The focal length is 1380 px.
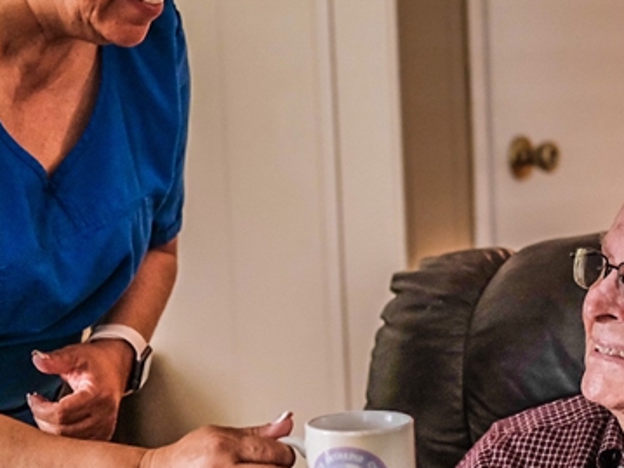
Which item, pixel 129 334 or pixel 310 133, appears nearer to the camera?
pixel 129 334

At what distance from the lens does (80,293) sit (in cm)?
147

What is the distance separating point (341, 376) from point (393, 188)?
358mm

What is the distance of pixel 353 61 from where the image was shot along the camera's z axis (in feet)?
7.89

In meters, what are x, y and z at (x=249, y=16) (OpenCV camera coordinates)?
(-0.11, -0.39, 2.53)

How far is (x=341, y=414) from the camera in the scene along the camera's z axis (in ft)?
3.77

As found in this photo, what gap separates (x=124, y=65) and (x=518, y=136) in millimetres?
1218

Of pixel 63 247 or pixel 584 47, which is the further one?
pixel 584 47

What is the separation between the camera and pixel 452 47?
2471mm

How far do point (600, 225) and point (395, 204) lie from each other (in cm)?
57

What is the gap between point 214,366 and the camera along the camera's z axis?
265 cm

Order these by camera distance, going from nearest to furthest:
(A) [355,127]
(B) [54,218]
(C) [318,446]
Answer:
1. (C) [318,446]
2. (B) [54,218]
3. (A) [355,127]

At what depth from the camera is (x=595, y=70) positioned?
8.95ft

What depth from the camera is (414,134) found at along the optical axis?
2395 mm

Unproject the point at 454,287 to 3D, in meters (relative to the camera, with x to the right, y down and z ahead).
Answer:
(0.19, 0.07, 1.87)

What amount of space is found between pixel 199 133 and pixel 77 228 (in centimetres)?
121

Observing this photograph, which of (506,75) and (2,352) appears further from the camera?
(506,75)

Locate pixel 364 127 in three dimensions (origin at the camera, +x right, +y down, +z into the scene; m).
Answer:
(0.09, -0.18, 2.40)

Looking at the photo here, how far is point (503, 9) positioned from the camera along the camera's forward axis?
2.54 meters

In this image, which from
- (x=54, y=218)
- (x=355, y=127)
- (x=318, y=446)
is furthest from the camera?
(x=355, y=127)

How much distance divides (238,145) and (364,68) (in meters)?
0.32

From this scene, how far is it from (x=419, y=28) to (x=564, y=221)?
53 centimetres

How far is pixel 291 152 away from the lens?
2.50 m
